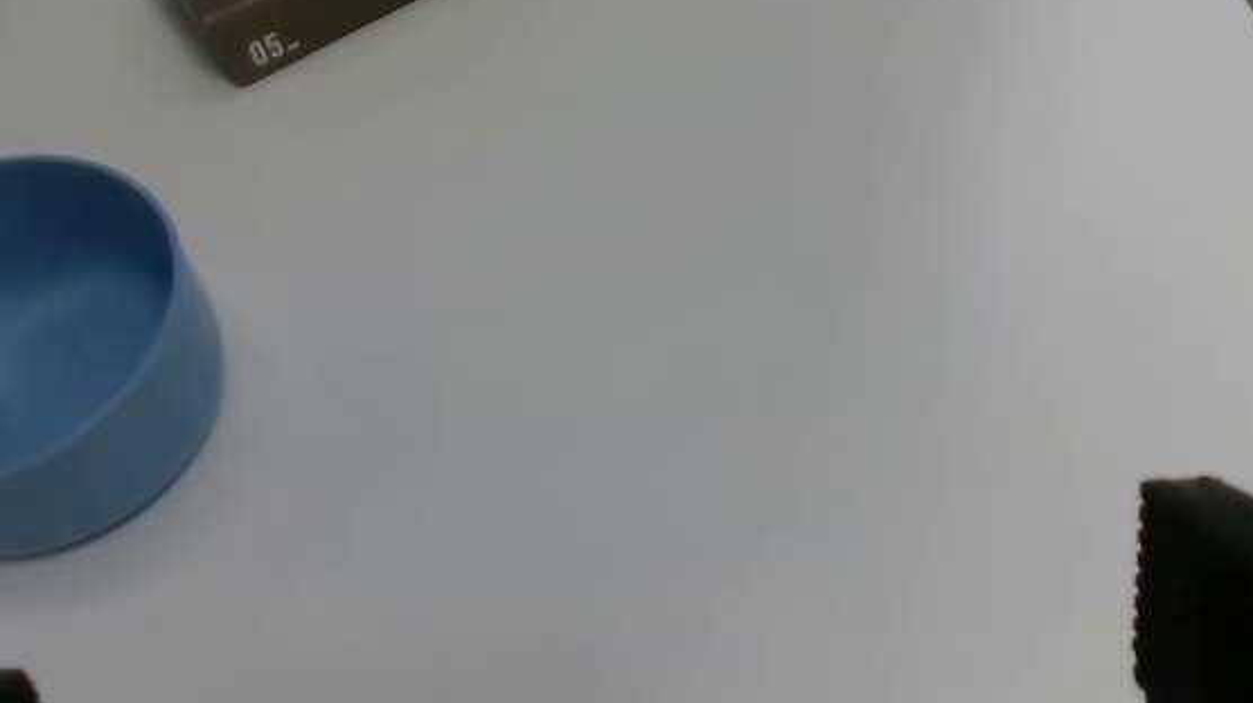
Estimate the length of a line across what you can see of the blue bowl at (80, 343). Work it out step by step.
Real size ≈ 10.2 cm
Edges: (112, 170), (112, 530)
Apparent size = 530 - 170 = 360 px
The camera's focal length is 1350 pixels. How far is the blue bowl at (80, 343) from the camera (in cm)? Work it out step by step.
Distance from the camera = focal length × real size / apparent size = 1350 × 10.2 / 360 = 38.2 cm
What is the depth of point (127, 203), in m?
0.400
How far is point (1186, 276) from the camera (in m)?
0.415
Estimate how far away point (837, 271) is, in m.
0.425
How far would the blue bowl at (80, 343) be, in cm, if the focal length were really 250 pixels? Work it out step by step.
Distance from the camera = focal length × real size / apparent size = 250 × 10.2 / 360 = 7.1 cm
